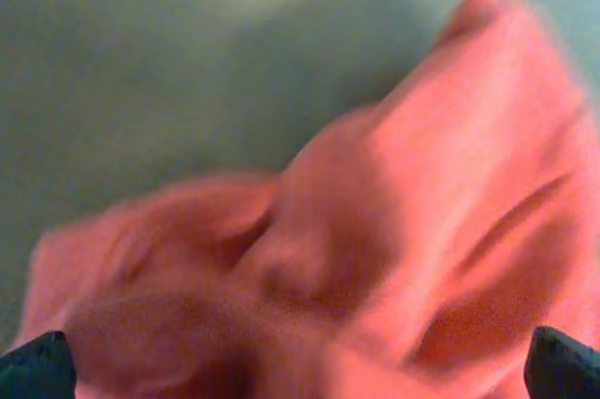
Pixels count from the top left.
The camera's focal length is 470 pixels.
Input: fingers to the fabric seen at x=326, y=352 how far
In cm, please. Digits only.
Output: 1.3
